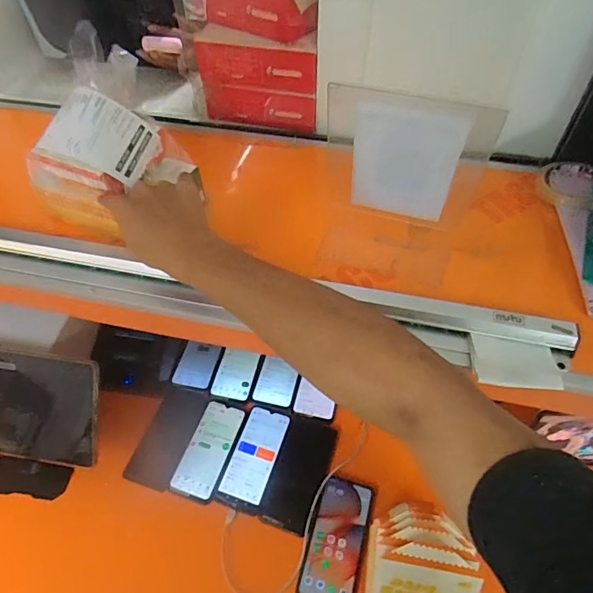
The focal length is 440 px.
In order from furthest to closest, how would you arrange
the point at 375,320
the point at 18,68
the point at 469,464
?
the point at 18,68
the point at 375,320
the point at 469,464

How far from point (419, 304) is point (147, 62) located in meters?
0.64

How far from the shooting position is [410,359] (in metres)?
0.33

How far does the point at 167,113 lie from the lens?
2.443ft

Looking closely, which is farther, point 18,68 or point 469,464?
point 18,68

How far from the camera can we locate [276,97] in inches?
26.50

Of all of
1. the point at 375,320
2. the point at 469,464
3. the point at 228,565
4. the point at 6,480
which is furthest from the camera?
the point at 6,480

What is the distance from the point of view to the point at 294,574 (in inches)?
24.74

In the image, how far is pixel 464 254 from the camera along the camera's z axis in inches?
21.00

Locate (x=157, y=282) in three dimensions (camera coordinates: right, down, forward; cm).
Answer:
(-16.2, -1.6, 51.9)

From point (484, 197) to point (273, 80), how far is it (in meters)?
0.35

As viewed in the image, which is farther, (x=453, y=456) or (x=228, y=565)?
(x=228, y=565)

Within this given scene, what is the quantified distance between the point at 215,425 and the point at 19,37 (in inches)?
30.45

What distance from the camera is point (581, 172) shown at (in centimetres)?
61.6

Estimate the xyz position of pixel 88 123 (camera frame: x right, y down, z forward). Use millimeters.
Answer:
(-222, -185, 473)

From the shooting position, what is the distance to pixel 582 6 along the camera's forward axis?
1.768ft

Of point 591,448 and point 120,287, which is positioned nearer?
point 120,287

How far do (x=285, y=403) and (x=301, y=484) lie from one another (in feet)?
0.46

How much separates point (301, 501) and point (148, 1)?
832 millimetres

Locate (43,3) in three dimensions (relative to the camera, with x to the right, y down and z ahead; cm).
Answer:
(-40.7, -47.2, 71.2)

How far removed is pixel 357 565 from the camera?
632 mm

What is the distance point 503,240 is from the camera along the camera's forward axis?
0.55m

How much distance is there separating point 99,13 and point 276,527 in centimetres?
85.2
